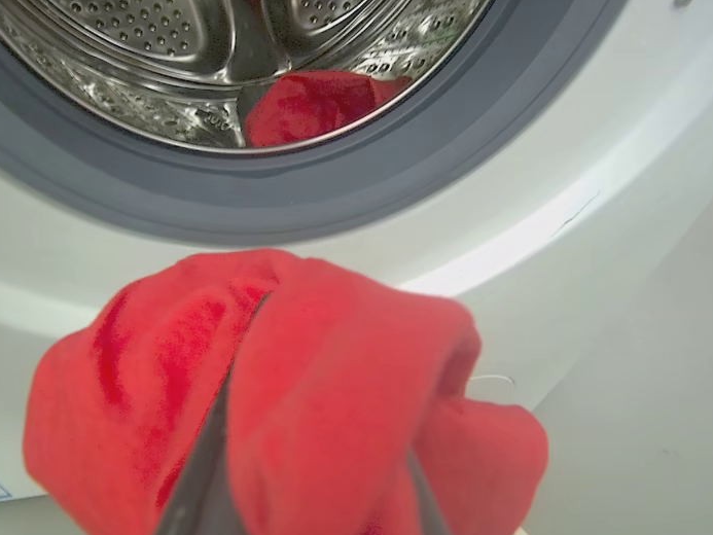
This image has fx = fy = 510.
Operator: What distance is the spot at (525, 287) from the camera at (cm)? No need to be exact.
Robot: 39 cm.
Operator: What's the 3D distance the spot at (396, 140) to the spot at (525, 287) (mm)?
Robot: 149 mm.
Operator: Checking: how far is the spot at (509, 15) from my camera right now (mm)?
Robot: 298 mm.
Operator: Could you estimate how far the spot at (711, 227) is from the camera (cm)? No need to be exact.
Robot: 94 cm.
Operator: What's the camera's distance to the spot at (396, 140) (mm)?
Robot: 330 mm.
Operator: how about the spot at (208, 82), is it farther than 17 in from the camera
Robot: Yes.
